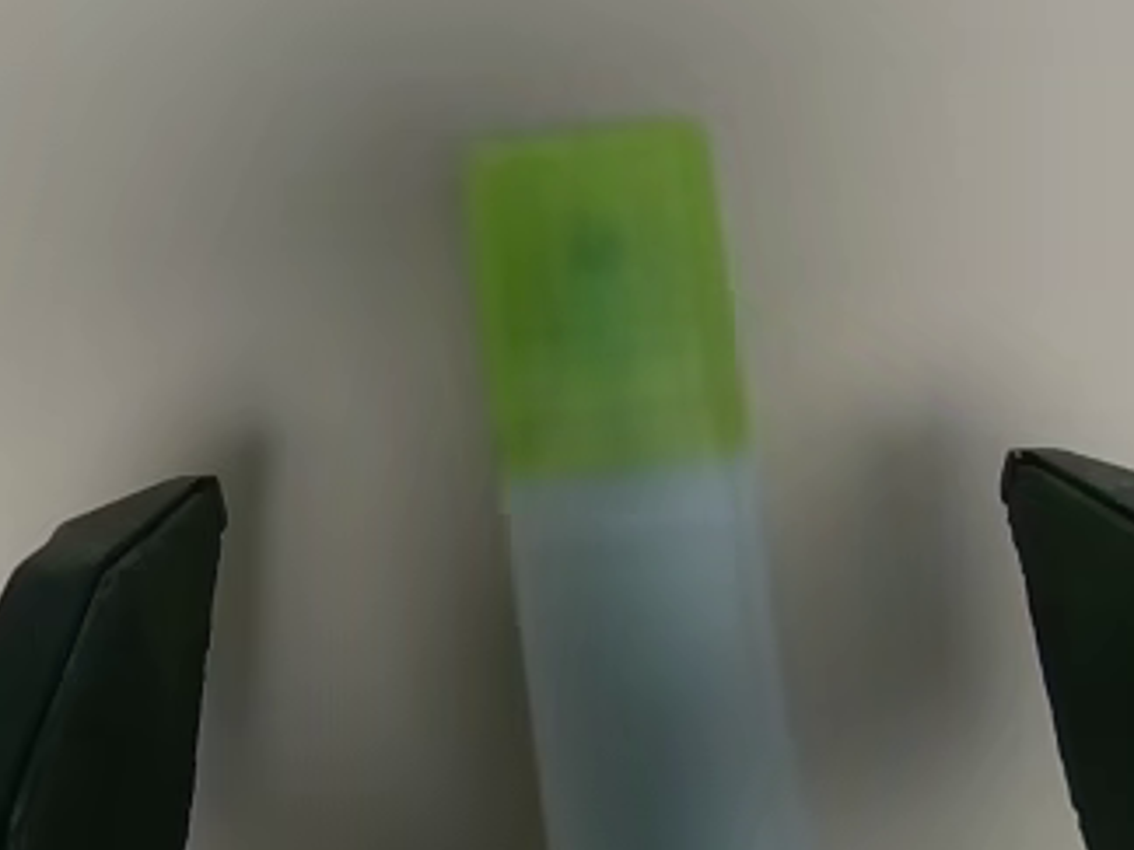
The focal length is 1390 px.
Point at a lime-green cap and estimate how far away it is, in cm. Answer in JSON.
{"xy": [603, 302], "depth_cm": 14.0}
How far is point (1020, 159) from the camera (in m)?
0.154
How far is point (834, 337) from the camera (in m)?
0.153
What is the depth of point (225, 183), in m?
0.156
